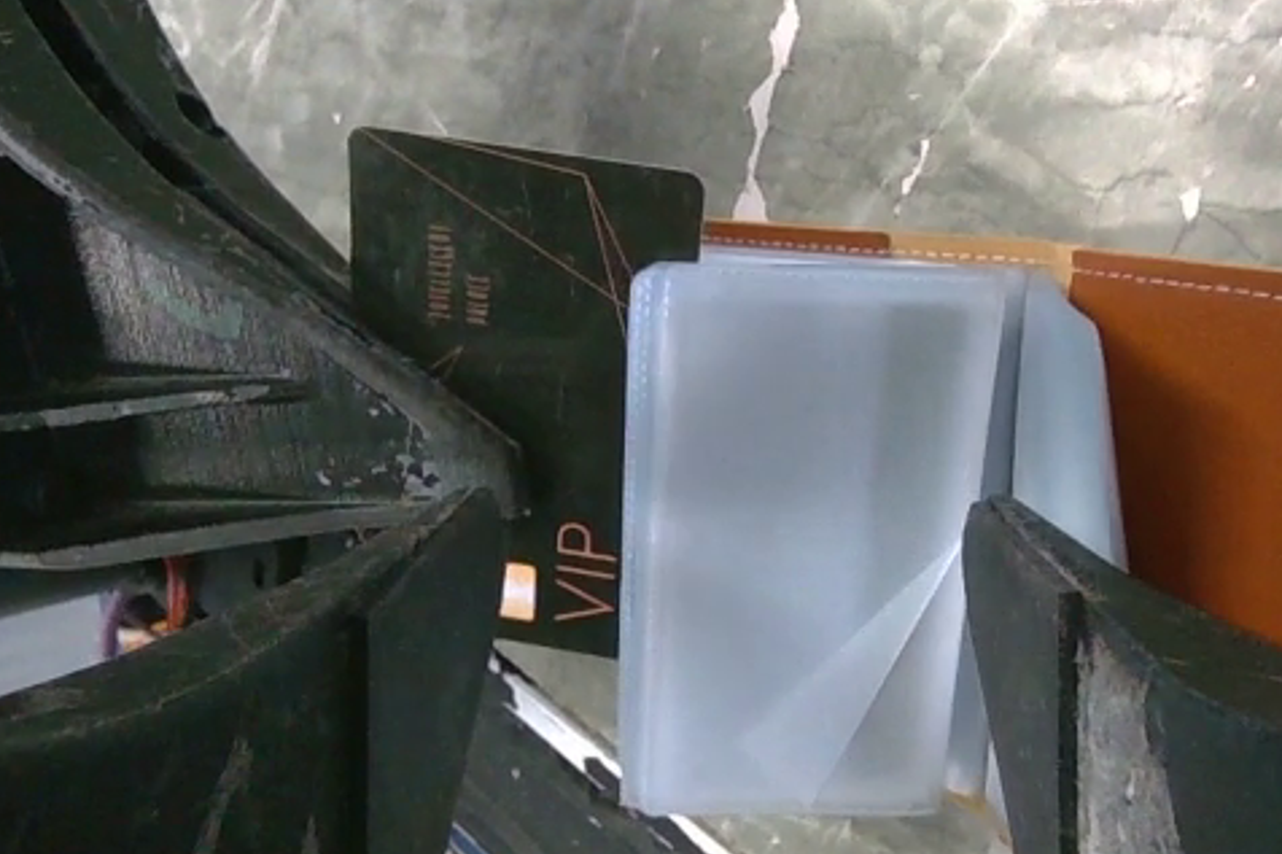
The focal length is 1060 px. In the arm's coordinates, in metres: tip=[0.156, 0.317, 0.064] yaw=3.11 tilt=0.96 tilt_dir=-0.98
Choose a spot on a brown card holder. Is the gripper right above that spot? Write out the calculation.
Brown card holder: at (1267, 386)
Where the gripper would land: (752, 505)
Error right in the picture ≈ 0.060 m
Error up in the picture ≈ 0.020 m
Picture right, in the arm's axes = (cos(yaw), sin(yaw)) = (cos(3.11), sin(3.11)) = (-1.000, 0.032)
Picture up, in the arm's axes = (-sin(yaw), cos(yaw)) = (-0.032, -1.000)
Move = error right × picture right + error up × picture up = 0.060 × (-1.000, 0.032) + 0.020 × (-0.032, -1.000) = (-0.061, -0.018) m
Goal = tip + move = (0.156, 0.317) + (-0.061, -0.018) = (0.095, 0.299) m
Length of the move = √((-0.061)² + (-0.018)²) = 0.064 m
Lined up (within 0.02 m)? 0.064 ≥ 0.02, so no
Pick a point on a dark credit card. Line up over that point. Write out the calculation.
Dark credit card: at (499, 257)
Where the gripper would land: (752, 505)
Error right in the picture ≈ -0.037 m
Error up in the picture ≈ 0.034 m
Picture right, in the arm's axes = (cos(yaw), sin(yaw)) = (cos(3.11), sin(3.11)) = (-1.000, 0.032)
Picture up, in the arm's axes = (-sin(yaw), cos(yaw)) = (-0.032, -1.000)
Move = error right × picture right + error up × picture up = -0.037 × (-1.000, 0.032) + 0.034 × (-0.032, -1.000) = (0.036, -0.035) m
Goal = tip + move = (0.156, 0.317) + (0.036, -0.035) = (0.192, 0.282) m
Length of the move = √(0.036² + (-0.035)²) = 0.050 m
Already lined up (within 0.02 m)? 0.050 ≥ 0.02, so no
